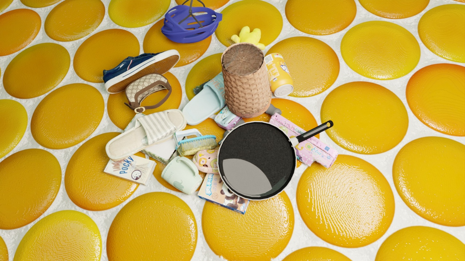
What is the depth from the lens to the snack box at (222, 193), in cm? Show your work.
Opposite edges: (201, 184), (249, 202)
True size across the line of sight ≈ 15.4 cm
Size in pixels = √((249 - 201)² + (202 - 184)²) = 51 px
Focal length ≈ 330 px
Distance from the camera = focal length × true size / size in pixels = 330 × 15.4 / 51 = 99.6 cm
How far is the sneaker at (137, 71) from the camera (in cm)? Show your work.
Opposite edges: (104, 83), (178, 52)
True size across the line of sight ≈ 29.5 cm
Size in pixels = √((178 - 104)² + (83 - 52)²) = 80 px
Distance from the camera = focal length × true size / size in pixels = 330 × 29.5 / 80 = 121.7 cm
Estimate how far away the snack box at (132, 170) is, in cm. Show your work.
Opposite edges: (108, 160), (152, 174)
True size across the line of sight ≈ 14.7 cm
Size in pixels = √((152 - 108)² + (174 - 160)²) = 46 px
Distance from the camera = focal length × true size / size in pixels = 330 × 14.7 / 46 = 105.5 cm
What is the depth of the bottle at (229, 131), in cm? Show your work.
Opposite edges: (217, 143), (243, 119)
True size across the line of sight ≈ 11.3 cm
Size in pixels = √((243 - 217)² + (143 - 119)²) = 35 px
Distance from the camera = focal length × true size / size in pixels = 330 × 11.3 / 35 = 106.5 cm
